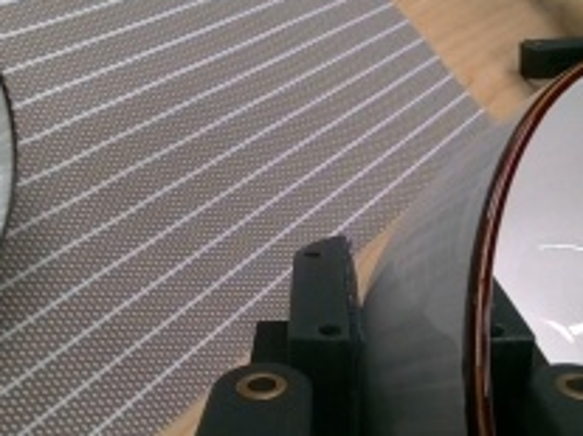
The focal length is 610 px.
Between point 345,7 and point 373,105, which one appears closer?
point 373,105

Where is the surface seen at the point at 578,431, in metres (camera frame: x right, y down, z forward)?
(0.030, 0.022, 0.060)

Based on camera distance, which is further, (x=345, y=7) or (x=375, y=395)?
(x=345, y=7)

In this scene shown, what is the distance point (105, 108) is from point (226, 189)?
5.2 cm

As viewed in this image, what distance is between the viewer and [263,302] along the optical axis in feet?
0.725

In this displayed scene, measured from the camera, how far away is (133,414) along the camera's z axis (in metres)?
0.185

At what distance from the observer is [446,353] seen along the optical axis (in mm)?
72

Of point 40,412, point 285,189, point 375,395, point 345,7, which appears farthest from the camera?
point 345,7

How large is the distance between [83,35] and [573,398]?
8.72 inches

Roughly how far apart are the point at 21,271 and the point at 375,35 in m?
0.211

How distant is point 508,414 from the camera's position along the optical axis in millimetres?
76

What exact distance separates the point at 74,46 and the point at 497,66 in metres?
0.238

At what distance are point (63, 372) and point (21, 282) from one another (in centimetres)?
3.0

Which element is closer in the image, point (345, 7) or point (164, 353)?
point (164, 353)

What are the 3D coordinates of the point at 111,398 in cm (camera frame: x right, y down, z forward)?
(-5.4, 5.5, 18.5)

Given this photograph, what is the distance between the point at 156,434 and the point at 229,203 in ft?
0.289

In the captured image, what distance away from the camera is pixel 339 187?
26.1 cm

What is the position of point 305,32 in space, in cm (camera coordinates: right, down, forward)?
(0.7, -8.8, 29.4)

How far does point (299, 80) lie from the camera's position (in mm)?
279

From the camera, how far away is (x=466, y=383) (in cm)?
6.7

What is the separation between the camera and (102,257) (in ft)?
0.663

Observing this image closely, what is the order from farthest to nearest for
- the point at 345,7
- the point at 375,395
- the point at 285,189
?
the point at 345,7
the point at 285,189
the point at 375,395

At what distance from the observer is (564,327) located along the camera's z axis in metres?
0.162
